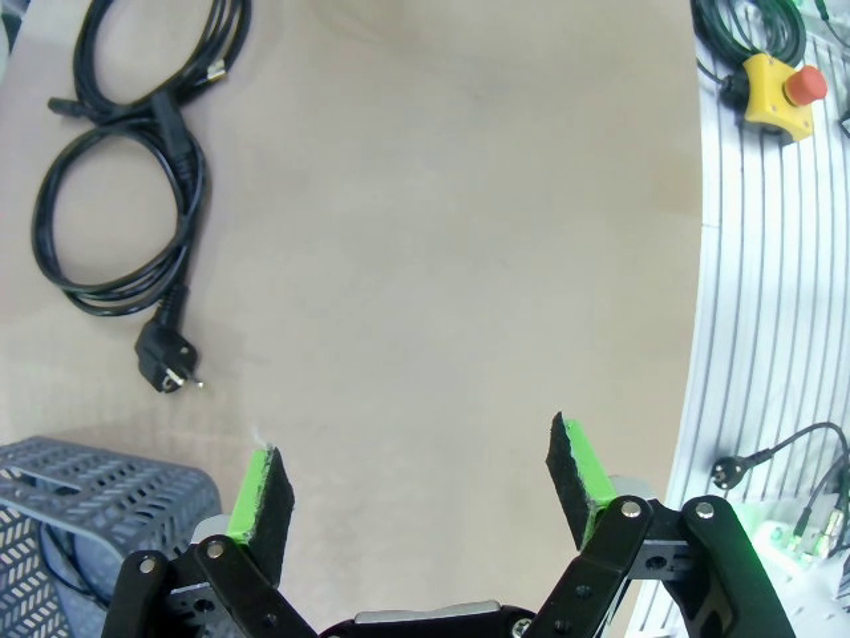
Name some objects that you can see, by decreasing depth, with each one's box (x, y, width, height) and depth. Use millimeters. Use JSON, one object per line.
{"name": "black power cable", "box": [712, 421, 138, 135], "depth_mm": 404}
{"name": "black power plug", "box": [712, 449, 64, 40], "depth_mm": 404}
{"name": "black power plug", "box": [135, 284, 68, 109], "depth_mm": 264}
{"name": "black power cable", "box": [32, 93, 175, 299], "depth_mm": 264}
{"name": "black power cable", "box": [49, 0, 203, 124], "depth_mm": 261}
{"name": "gray plastic basket", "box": [0, 437, 220, 201], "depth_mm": 213}

